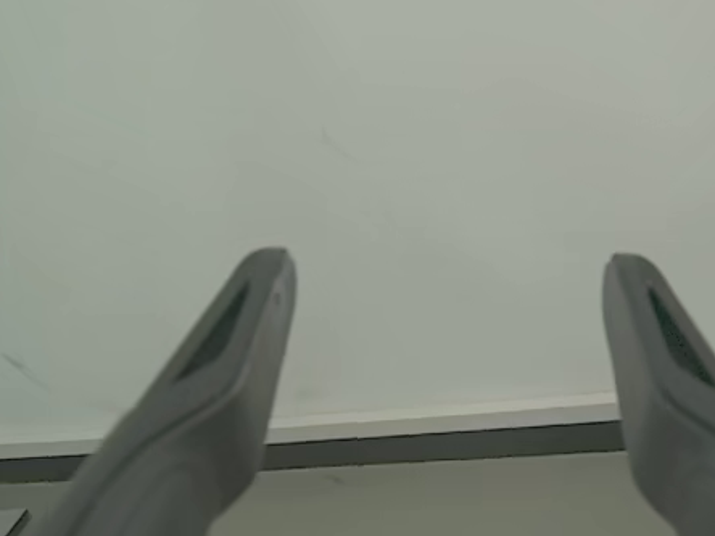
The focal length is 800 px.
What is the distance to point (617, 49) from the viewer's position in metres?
0.57

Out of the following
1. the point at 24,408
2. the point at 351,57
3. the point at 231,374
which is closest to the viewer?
the point at 231,374

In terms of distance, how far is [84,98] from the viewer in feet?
2.43

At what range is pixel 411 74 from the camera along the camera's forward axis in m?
0.63

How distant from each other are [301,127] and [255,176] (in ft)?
0.23

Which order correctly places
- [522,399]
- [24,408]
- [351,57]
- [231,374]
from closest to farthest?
1. [231,374]
2. [351,57]
3. [522,399]
4. [24,408]

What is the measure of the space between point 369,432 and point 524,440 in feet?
0.53

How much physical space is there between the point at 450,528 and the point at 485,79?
0.43m

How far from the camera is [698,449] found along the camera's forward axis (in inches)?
3.02

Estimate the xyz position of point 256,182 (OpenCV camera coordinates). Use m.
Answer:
(-0.092, -0.078, 0.734)

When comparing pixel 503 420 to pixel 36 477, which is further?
pixel 36 477

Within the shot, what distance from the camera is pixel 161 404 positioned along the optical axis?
0.282 feet

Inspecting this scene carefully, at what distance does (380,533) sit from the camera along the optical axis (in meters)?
0.80

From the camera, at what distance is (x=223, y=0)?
2.135ft

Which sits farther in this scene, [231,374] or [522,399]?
[522,399]

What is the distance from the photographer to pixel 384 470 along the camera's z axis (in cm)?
86.9

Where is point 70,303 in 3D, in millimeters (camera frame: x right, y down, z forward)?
(-303, 36, 883)

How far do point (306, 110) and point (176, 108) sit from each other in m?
0.12

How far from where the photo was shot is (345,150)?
0.69 metres

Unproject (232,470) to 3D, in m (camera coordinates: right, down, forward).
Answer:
(-0.014, 0.022, 0.090)

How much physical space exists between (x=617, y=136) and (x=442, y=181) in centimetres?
15.3

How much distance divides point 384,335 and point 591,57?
34.0cm
